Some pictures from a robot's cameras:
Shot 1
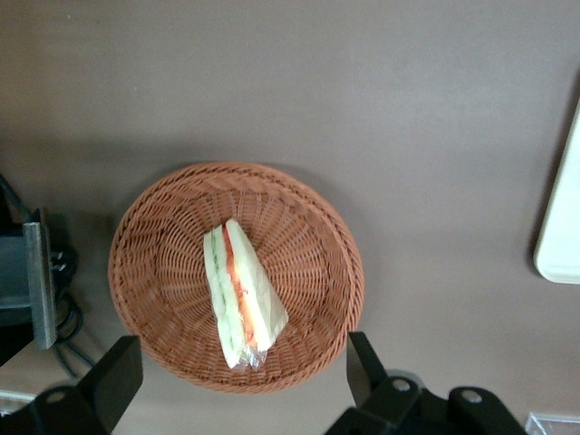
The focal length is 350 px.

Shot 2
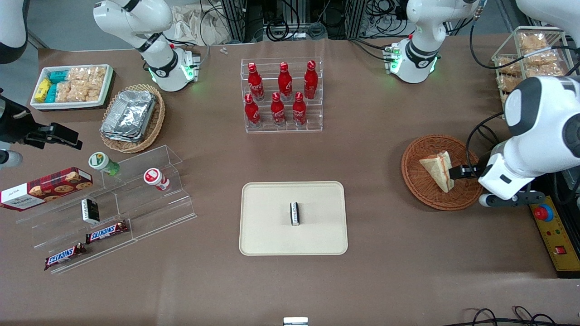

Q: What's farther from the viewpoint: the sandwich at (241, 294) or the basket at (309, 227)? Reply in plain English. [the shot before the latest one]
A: It would be the basket.
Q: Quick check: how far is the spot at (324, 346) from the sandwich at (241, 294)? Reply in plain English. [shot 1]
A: It comes to 14 cm.
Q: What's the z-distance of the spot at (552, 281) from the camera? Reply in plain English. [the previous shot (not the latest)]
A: Its depth is about 43 cm.
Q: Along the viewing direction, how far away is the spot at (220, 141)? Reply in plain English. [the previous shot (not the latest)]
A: Close to 40 cm.
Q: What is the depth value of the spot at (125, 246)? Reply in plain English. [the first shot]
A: It's roughly 39 cm from the lens.
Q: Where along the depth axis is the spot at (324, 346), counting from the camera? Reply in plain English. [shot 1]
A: About 43 cm.
